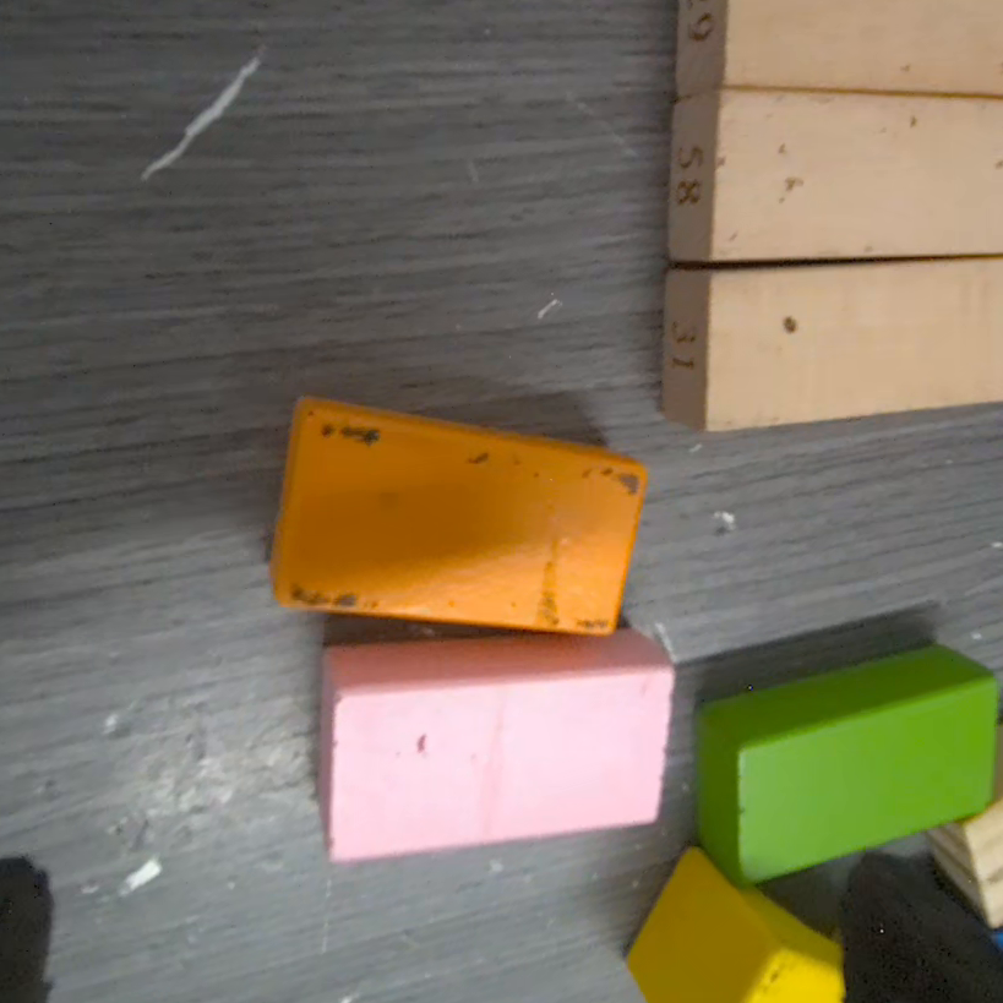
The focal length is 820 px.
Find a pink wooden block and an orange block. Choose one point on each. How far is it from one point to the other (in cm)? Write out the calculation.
Pink wooden block: pixel (507, 735), depth: about 13.7 cm
Orange block: pixel (442, 521), depth: about 12.8 cm
Gap across the image: about 3.6 cm
Depth gap = 13.7 - 12.8 = 0.9 cm
Distance = sqrt(gap across the image^2 + depth gap^2) = sqrt(3.6^2 + 0.9^2) = 3.7 cm
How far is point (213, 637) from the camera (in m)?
0.136
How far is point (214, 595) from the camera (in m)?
0.135
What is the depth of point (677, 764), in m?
0.166
